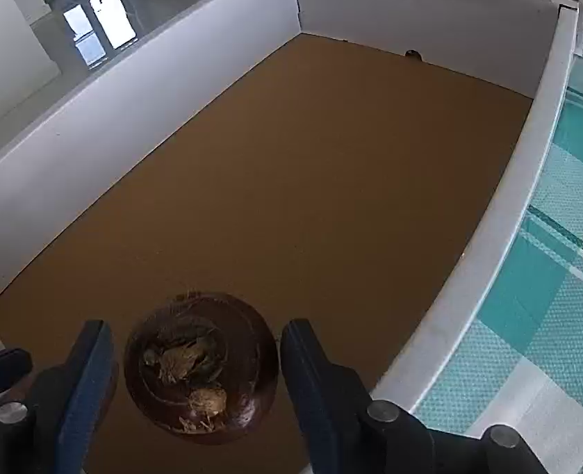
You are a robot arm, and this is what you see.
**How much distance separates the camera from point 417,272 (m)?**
0.255 m

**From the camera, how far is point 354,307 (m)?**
0.249 m

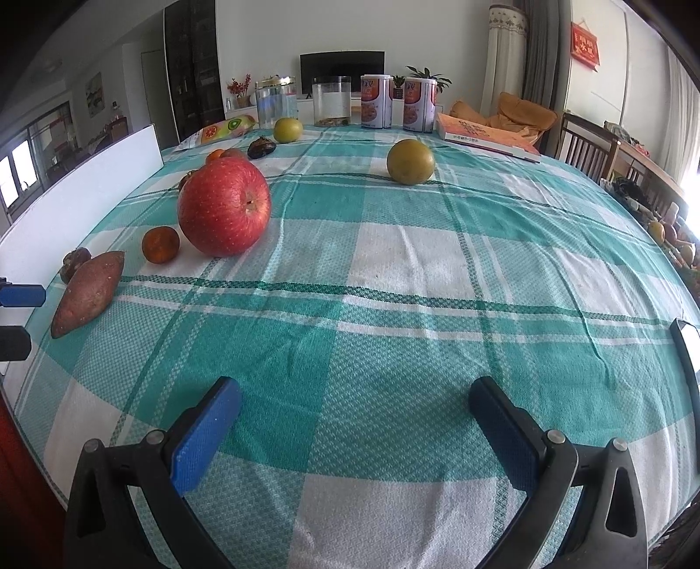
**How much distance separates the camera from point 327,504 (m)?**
0.077 m

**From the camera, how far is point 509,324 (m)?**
0.133 m

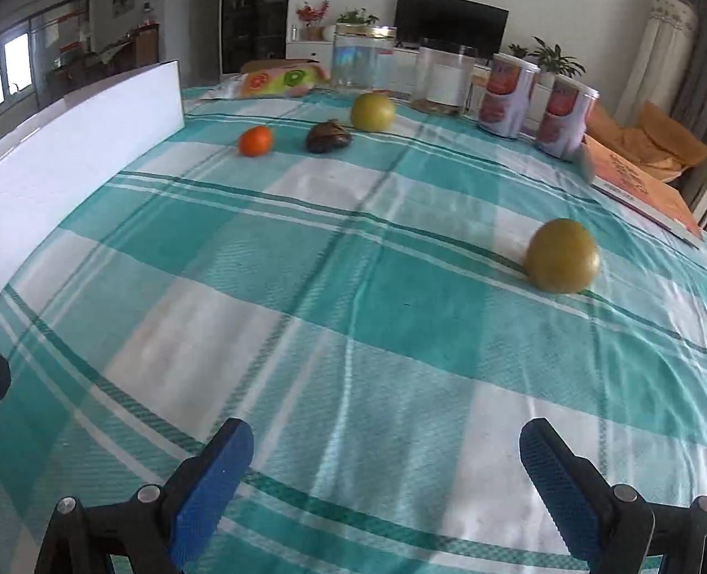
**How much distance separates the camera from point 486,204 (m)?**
0.262 m

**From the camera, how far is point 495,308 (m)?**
0.181 m

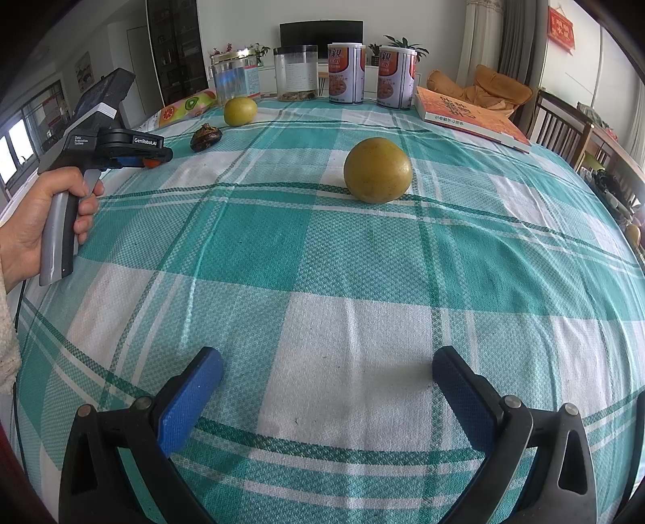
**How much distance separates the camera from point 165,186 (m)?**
0.209 m

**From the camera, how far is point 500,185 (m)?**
0.202 m

